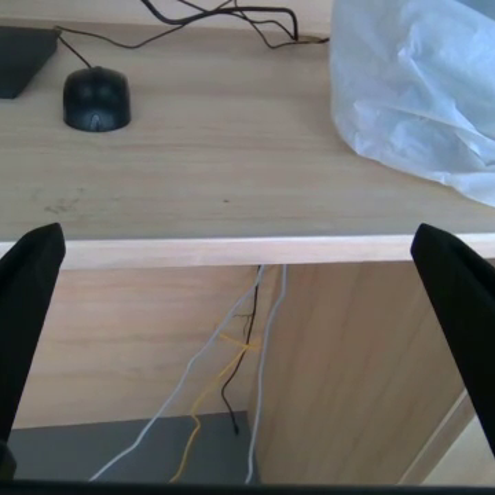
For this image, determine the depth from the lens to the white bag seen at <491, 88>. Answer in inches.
roughly 10.2 in
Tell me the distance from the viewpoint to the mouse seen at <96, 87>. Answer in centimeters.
roughly 32.9 cm
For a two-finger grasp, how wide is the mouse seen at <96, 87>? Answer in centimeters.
roughly 4.8 cm
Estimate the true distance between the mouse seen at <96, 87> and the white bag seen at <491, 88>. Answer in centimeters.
roughly 25.8 cm
